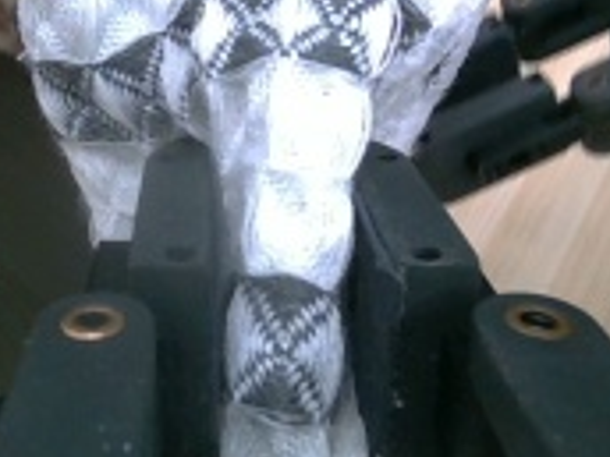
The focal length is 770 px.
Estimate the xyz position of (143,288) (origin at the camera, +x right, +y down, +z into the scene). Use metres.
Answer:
(-0.015, 0.005, 0.070)

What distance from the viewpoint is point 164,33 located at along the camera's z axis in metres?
0.09

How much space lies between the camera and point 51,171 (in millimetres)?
157

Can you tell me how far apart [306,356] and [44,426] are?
0.03 meters

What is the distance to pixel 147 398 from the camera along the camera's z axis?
57 mm

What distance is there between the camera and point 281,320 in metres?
0.08

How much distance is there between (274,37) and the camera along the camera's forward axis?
8.1 centimetres

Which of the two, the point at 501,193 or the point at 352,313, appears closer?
the point at 352,313

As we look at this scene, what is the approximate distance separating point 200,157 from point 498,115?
0.346 ft

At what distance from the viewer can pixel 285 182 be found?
7.8 cm

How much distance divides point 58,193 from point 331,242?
10.1 centimetres

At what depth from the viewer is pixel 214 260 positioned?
0.07 m

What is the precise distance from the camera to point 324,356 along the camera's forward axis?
0.255 feet

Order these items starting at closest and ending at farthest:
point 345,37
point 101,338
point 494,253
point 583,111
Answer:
point 101,338
point 345,37
point 583,111
point 494,253

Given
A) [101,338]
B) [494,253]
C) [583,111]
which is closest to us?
[101,338]

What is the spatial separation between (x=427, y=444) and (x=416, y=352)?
0.01 m

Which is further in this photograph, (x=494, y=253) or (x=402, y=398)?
(x=494, y=253)

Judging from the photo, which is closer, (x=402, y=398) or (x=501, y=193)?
(x=402, y=398)

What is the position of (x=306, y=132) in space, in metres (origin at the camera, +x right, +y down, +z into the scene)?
(0.000, -0.010, 0.079)

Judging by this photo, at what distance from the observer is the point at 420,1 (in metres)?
0.09

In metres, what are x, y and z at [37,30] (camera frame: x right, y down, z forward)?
(-0.032, -0.024, 0.087)

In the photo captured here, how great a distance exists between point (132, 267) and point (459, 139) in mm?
121
